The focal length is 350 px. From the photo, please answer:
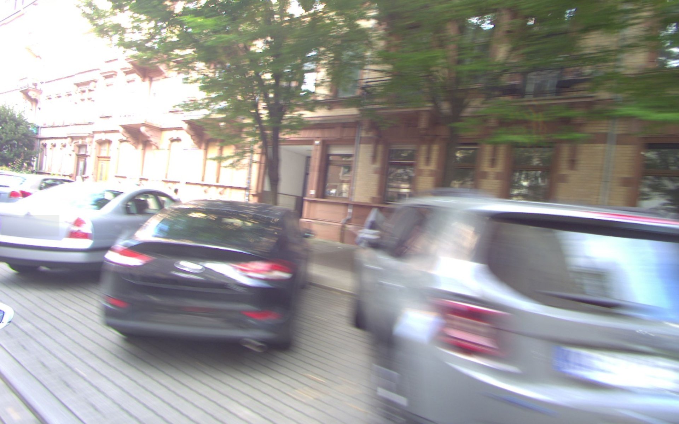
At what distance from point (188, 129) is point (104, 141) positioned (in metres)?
11.4

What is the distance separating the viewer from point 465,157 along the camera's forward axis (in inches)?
519

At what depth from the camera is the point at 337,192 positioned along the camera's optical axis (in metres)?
15.4

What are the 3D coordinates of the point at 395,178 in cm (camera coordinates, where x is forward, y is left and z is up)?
(1778, -280, 213)

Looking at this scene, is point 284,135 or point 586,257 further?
point 284,135

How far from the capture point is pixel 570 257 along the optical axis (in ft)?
5.17

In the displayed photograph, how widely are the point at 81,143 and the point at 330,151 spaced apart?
21.4 m

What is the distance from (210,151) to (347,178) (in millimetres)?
7343

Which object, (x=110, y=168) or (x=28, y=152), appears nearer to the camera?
(x=110, y=168)

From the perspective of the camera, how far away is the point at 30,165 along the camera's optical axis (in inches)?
1105

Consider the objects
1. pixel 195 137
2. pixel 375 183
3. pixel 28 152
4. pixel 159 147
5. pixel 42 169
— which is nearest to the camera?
pixel 375 183

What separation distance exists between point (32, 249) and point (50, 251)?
0.84ft

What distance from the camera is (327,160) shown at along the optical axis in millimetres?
13983

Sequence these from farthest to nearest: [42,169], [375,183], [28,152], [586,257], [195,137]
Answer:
[42,169] → [28,152] → [195,137] → [375,183] → [586,257]

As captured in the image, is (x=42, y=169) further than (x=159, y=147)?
Yes

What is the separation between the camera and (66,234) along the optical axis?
4566 millimetres

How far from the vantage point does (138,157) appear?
21.1 metres

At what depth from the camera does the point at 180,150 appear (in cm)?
1909

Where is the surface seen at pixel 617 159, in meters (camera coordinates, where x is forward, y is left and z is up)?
(8.91, -7.05, 1.54)

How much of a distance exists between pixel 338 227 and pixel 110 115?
62.9ft

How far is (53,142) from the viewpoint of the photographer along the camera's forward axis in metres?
27.9

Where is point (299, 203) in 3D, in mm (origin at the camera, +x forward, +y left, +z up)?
(18142, 2170, 893)

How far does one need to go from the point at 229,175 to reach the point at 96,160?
1403 cm
